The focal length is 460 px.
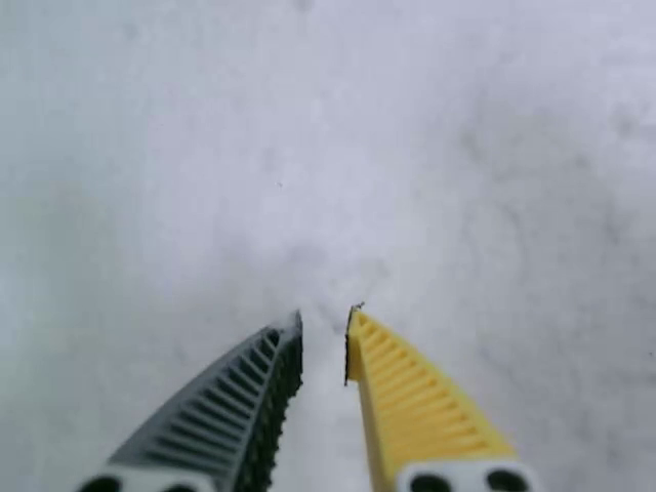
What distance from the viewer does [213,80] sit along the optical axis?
0.169 metres

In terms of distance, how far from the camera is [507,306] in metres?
0.146

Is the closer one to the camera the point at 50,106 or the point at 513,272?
the point at 513,272

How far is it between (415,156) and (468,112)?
0.92 inches

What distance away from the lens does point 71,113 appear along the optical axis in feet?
0.571

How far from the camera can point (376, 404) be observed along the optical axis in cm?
9.8

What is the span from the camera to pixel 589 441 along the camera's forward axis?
0.138 metres

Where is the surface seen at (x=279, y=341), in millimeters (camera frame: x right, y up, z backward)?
(-12, -24, -117)

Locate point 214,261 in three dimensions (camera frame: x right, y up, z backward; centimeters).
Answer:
(-3.9, -0.5, -15.9)

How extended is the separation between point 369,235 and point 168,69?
9.7 centimetres

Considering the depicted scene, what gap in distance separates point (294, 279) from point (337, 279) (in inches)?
0.57

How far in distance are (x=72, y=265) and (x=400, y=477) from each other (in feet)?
0.455

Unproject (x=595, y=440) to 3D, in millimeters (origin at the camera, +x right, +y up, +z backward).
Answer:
(79, -57, -138)

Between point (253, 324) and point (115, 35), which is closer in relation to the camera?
point (253, 324)

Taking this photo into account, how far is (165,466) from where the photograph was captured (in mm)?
78

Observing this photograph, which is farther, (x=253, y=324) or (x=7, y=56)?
(x=7, y=56)

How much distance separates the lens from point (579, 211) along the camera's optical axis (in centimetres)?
14.8

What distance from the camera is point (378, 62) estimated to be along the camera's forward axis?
163 millimetres

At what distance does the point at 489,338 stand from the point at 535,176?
0.179ft

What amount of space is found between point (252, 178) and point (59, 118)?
0.079 metres

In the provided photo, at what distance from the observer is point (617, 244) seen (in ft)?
0.477
